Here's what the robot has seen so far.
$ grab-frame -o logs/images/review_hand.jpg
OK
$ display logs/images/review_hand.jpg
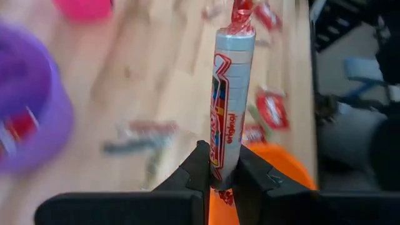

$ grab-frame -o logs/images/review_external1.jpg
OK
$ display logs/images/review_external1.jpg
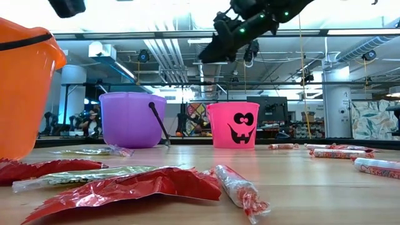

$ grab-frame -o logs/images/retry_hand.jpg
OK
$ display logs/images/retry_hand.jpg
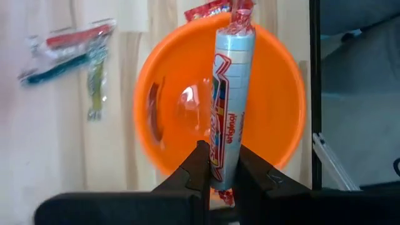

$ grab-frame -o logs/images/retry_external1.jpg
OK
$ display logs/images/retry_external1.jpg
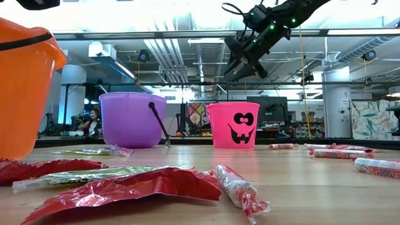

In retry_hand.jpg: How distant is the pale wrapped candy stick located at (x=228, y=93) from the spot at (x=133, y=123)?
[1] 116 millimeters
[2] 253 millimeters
[2]
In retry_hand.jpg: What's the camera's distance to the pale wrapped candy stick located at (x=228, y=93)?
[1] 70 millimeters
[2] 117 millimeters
[1]
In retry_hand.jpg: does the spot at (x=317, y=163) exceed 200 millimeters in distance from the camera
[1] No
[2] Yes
[2]
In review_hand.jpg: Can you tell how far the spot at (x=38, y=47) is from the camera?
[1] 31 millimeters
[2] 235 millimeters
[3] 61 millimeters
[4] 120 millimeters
[2]
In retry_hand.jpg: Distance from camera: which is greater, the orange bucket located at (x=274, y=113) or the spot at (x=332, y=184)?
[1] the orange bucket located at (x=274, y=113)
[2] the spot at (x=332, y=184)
[2]
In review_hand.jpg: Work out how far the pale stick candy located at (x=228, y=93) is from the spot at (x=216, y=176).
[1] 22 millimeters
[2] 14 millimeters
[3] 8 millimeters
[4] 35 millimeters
[4]
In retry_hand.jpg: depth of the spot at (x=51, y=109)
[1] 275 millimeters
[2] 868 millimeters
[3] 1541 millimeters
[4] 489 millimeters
[1]
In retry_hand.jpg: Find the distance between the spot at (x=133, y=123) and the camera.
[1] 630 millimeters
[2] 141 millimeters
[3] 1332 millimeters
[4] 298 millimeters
[4]
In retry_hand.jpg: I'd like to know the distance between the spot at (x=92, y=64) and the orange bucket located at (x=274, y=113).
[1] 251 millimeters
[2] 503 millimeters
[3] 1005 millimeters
[1]
